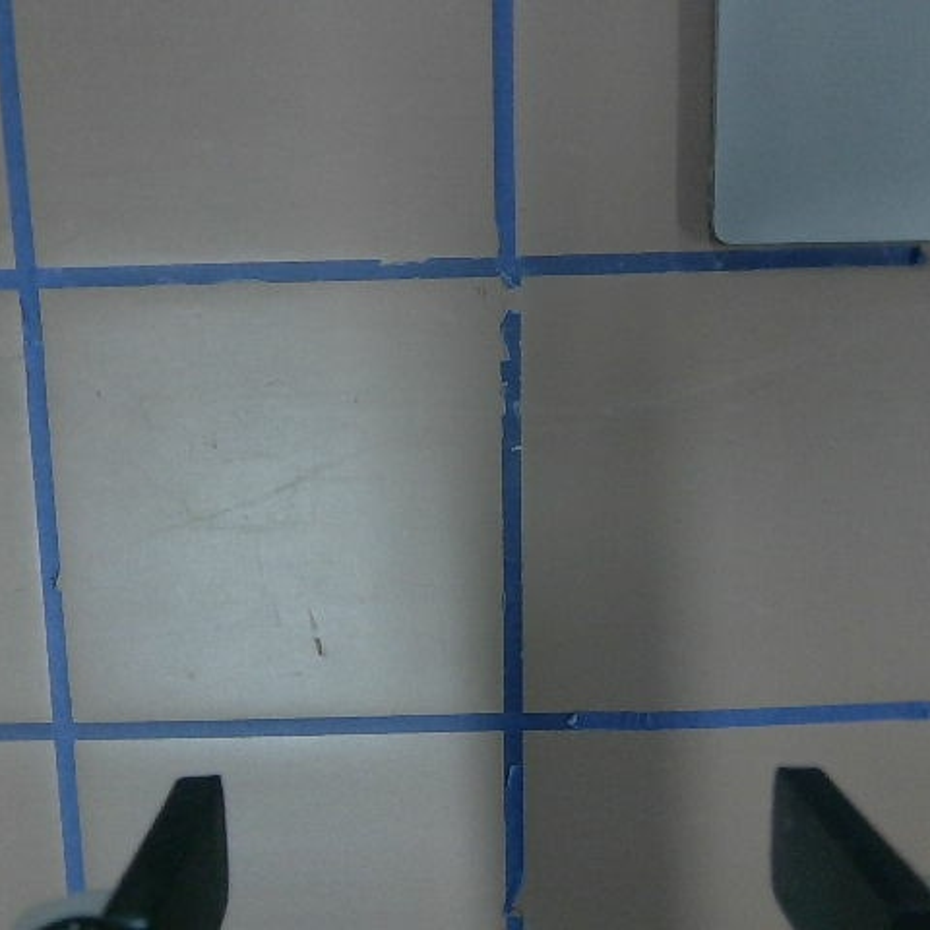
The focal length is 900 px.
how far to strafe and how far to raise or lower to aim at the notebook at (876, 117) Answer: 202 millimeters to the right and 194 millimeters up.
How far forward must the end effector still travel before its fingertips come level with the notebook at (876, 117)? Answer: 293 millimeters.
